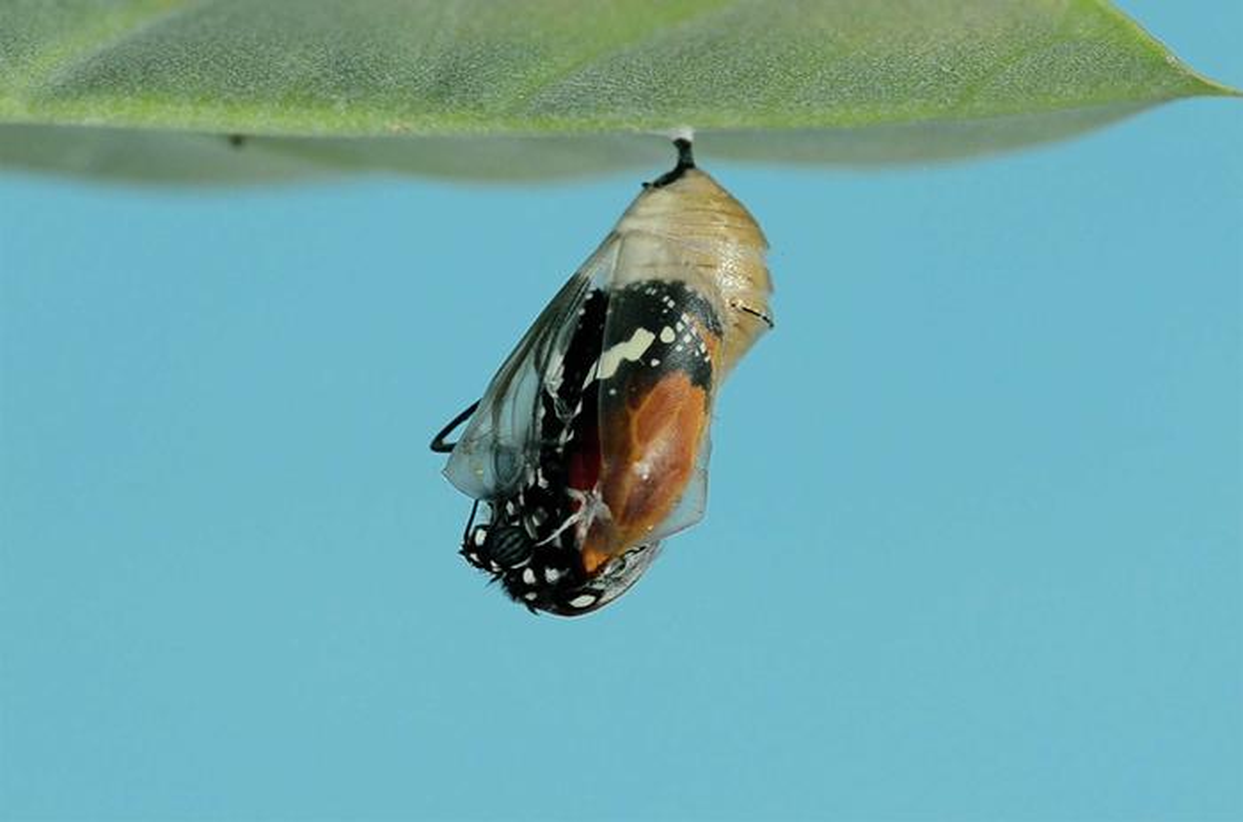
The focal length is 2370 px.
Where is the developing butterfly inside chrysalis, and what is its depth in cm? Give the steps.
Pixel: (613, 398)
Edge pixels: (514, 597), (720, 185)
Size in pixels = √((720 − 514)² + (597 − 185)²) = 461 px
True size ≈ 2.3 cm
Depth = focal length × true size / size in pixels = 2370 × 2.3 / 461 = 11.8 cm
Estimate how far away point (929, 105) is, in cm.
8.0
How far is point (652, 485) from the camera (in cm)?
11.5
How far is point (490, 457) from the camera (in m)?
0.12
